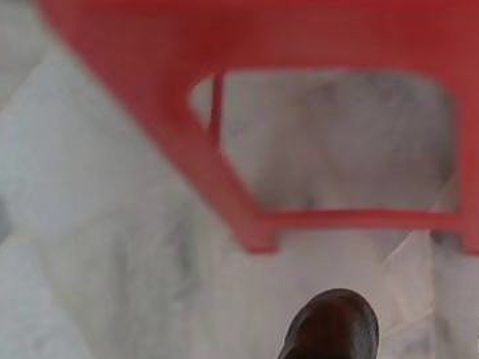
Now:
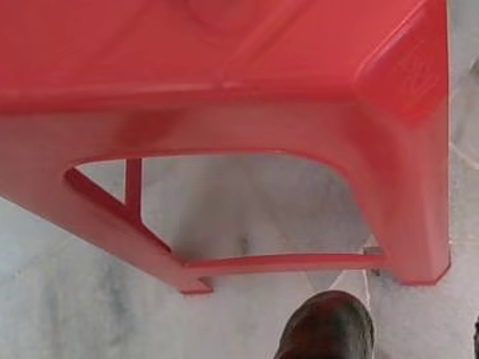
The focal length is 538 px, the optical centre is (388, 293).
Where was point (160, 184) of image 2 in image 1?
[231, 145]
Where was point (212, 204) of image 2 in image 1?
[280, 167]
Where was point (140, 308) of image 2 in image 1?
[205, 265]
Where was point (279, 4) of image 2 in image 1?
out of view
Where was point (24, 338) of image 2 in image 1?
[92, 288]
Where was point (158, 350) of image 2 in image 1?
[220, 306]
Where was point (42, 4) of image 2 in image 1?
out of view
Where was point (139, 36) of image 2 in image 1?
out of view
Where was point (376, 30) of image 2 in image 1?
out of view
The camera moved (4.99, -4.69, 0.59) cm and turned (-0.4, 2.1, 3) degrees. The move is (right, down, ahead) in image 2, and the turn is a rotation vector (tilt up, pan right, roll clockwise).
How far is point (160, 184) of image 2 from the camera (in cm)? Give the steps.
In image 1: (231, 145)
Lens distortion: small
With the camera's turn undone = (231, 145) rotated by (0.4, -2.1, -3) degrees = (201, 148)
Shift in x = 201 - 160 = 41 px
Pixels from centre = 201 - 388 = -187 px
Depth = (focal length * move right - pixels from centre * move ahead) / shift = (538 * 4.99 - (-187) * 0.59) / 41 = (2684.62 - (-110.33)) / 41 = 2794.95 / 41 = 68.2 cm
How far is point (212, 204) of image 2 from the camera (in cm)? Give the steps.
In image 1: (280, 167)
Lens distortion: small
With the camera's turn undone = (280, 167) rotated by (0.4, -2.1, -3) degrees = (253, 168)
Shift in x = 253 - 212 = 41 px
Pixels from centre = 253 - 388 = -135 px
Depth = (focal length * move right - pixels from centre * move ahead) / shift = (538 * 4.99 - (-135) * 0.59) / 41 = (2684.62 - (-79.65)) / 41 = 2764.27 / 41 = 67.4 cm
